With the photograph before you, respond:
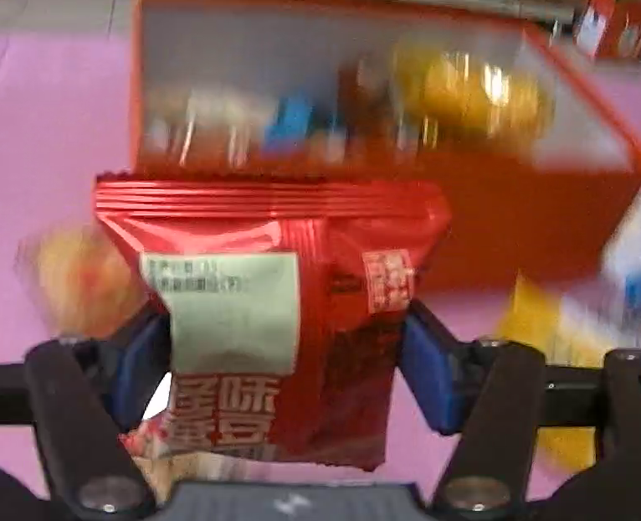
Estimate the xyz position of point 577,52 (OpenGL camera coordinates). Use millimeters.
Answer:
(817, 625, -1759)

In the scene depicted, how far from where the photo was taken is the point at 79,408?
0.263ft

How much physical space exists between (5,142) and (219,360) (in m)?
0.31

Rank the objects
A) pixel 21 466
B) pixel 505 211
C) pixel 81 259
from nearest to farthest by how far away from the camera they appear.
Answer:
pixel 21 466 → pixel 81 259 → pixel 505 211

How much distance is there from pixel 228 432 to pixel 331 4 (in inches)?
12.30

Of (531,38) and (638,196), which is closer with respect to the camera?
(638,196)

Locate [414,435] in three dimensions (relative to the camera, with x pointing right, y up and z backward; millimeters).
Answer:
(45, -84, -289)

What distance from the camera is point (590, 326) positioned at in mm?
298

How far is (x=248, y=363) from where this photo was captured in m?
0.14

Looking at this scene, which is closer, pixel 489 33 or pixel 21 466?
pixel 21 466

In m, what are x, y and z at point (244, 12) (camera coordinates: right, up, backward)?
(-0.047, 0.154, -0.366)

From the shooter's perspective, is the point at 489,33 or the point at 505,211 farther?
the point at 489,33

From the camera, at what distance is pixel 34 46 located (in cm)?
45.5

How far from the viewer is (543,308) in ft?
0.99

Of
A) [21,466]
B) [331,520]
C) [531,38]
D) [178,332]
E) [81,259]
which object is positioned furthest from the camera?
[531,38]

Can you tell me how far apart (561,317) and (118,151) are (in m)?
0.29

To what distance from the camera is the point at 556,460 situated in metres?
0.29

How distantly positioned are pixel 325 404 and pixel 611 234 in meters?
0.28

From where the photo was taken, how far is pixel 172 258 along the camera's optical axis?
0.13m

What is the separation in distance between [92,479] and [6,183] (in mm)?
333

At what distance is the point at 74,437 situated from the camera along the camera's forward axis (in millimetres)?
73

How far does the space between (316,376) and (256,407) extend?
0.02m

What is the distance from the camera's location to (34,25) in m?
1.24
